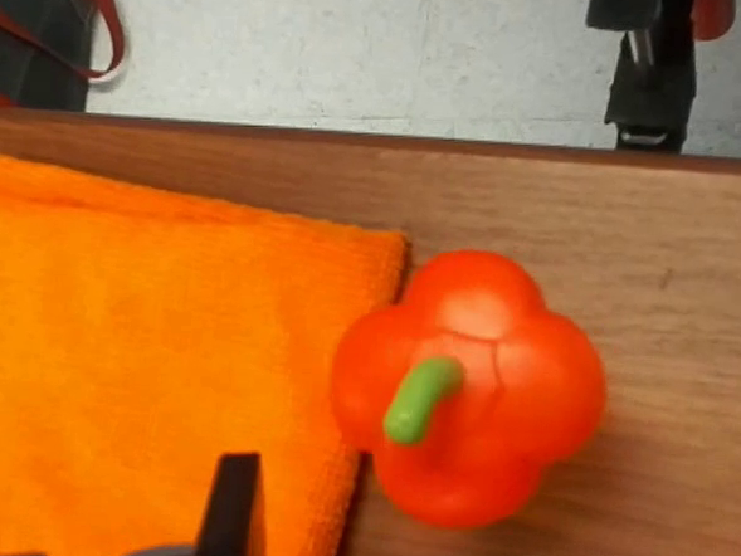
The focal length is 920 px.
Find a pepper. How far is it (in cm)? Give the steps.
Position in the image: (479, 389)
Edge pixels: (376, 474), (549, 309)
Apparent size = sqrt((549 - 376)**2 + (474 - 309)**2) = 239 px
Real size ~ 4.6 cm
Depth = focal length * real size / apparent size = 920 * 4.6 / 239 = 17.7 cm
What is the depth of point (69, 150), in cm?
28.3
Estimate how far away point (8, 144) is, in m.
0.291
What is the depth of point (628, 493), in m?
0.214
